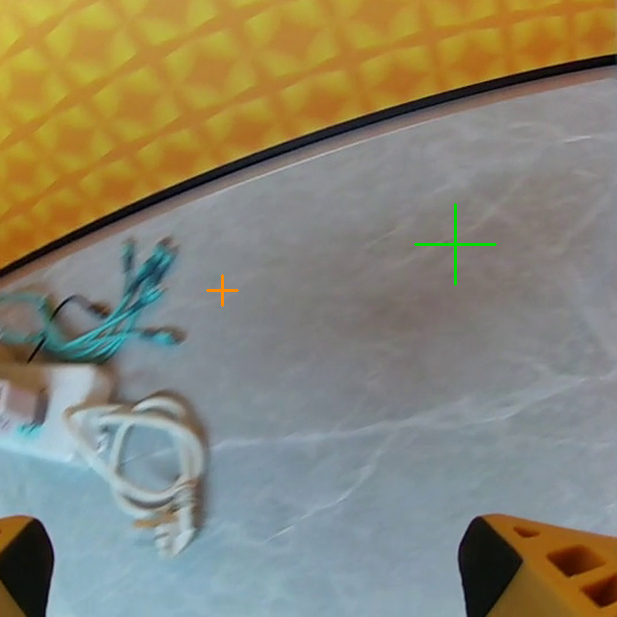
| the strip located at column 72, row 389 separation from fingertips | 307 millimeters |
